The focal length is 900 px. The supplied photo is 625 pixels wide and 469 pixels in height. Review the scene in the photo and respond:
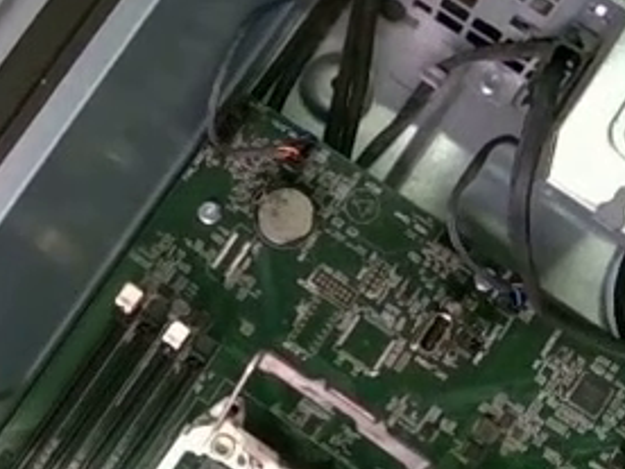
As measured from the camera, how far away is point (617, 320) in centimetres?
32.5

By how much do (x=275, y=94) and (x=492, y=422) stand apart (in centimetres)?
14.3

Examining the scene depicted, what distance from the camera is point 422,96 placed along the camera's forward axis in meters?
0.34

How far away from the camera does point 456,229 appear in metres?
0.32

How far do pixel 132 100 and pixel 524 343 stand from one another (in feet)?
0.54

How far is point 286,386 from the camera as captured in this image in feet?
1.03

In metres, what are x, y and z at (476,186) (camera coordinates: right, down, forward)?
(0.061, -0.018, 0.337)

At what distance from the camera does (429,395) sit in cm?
31.6

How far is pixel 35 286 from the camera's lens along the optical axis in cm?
25.5

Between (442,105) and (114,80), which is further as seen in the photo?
(442,105)

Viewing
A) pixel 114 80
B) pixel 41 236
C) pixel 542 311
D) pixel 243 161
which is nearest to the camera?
pixel 114 80

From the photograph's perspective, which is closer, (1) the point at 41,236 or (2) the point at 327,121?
(1) the point at 41,236

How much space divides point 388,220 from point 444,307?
3.6cm

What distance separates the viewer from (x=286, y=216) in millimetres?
316

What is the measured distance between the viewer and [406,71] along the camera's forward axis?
346 mm

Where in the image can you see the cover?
(327, 422)

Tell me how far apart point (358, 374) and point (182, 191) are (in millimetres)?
91

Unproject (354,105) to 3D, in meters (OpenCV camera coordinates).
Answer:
(0.015, -0.048, 0.338)
